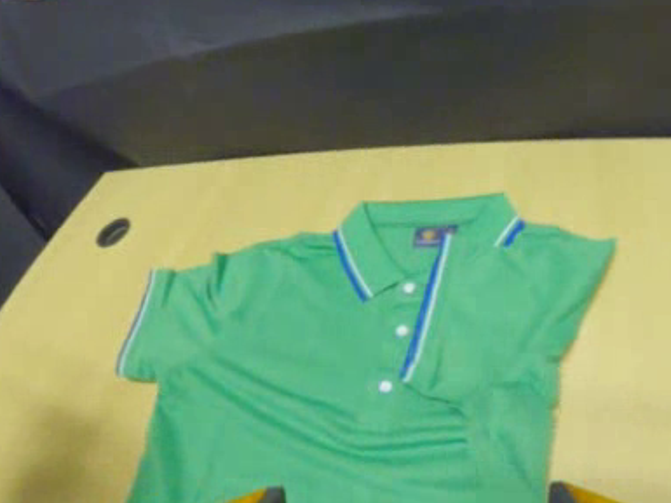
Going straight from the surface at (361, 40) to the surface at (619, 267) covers 13.5in.
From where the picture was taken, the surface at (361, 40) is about 20.4in away.
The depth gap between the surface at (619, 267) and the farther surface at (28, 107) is 12.9in.
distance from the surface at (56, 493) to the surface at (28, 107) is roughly 24.8in
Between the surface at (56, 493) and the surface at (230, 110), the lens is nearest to the surface at (56, 493).
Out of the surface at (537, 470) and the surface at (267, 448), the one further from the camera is the surface at (267, 448).
